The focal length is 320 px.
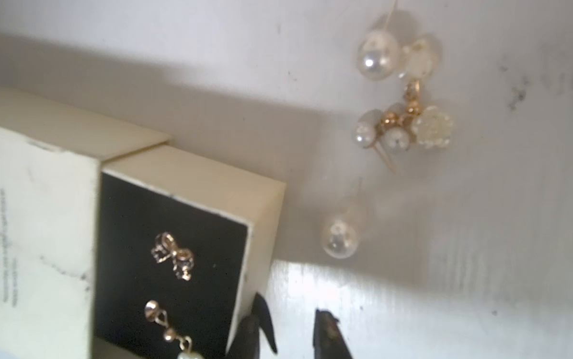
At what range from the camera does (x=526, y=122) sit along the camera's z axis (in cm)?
9.3

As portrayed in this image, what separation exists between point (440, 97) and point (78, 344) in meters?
0.135

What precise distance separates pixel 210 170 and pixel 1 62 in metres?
0.104

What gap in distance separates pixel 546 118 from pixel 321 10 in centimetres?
7.0

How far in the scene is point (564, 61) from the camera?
0.287 ft

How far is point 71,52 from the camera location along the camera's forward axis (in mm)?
116

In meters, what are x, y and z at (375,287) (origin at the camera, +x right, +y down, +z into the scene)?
(0.031, 0.035, 0.117)

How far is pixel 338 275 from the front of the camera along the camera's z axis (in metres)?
0.119

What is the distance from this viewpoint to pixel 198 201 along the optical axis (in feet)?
0.286

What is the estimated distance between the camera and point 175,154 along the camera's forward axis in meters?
0.108

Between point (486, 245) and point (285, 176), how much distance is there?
0.066 meters

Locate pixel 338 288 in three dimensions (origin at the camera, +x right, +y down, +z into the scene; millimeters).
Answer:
(19, 36, 120)

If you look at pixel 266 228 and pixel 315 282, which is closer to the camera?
pixel 266 228

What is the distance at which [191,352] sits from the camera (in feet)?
0.389

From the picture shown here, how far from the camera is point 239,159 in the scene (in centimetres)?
11.4

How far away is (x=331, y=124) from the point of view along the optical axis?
104mm

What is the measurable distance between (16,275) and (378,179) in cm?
12.4

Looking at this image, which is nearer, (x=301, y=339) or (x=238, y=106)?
(x=238, y=106)

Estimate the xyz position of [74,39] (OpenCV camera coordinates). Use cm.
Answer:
(-7.9, -4.9, 11.4)

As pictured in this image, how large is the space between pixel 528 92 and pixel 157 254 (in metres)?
0.124

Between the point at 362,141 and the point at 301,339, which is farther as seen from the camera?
the point at 301,339
